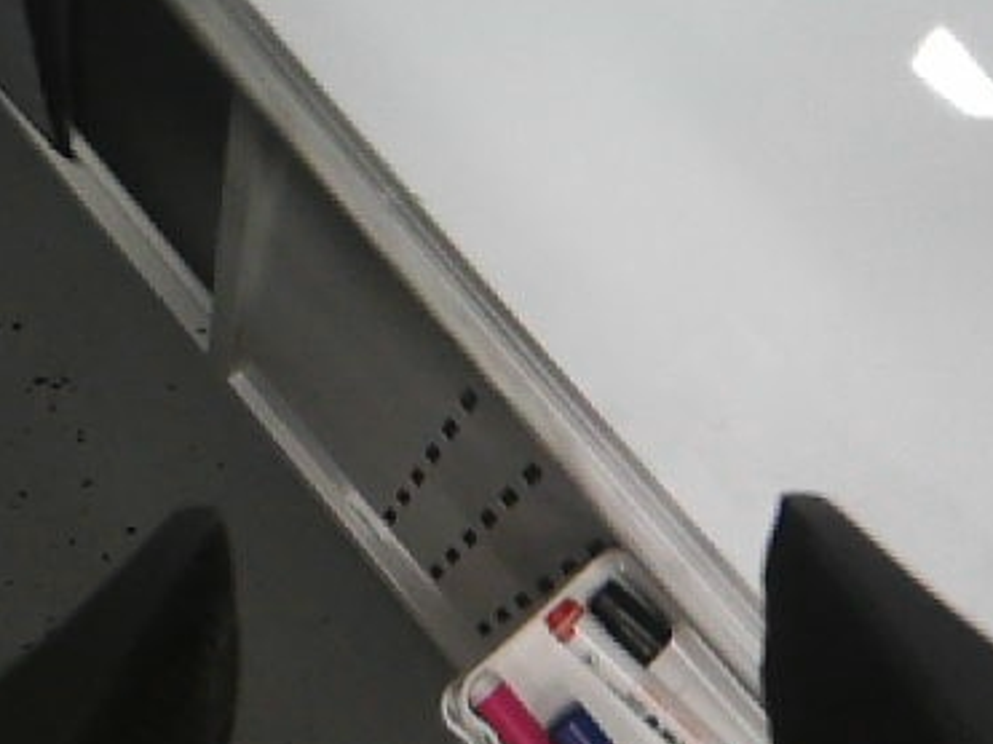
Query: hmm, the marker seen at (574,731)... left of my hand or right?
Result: right
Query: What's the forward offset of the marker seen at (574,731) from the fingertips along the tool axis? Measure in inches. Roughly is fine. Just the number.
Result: 11
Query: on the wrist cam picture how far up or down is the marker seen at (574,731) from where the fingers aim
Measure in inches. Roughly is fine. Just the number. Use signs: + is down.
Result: +10
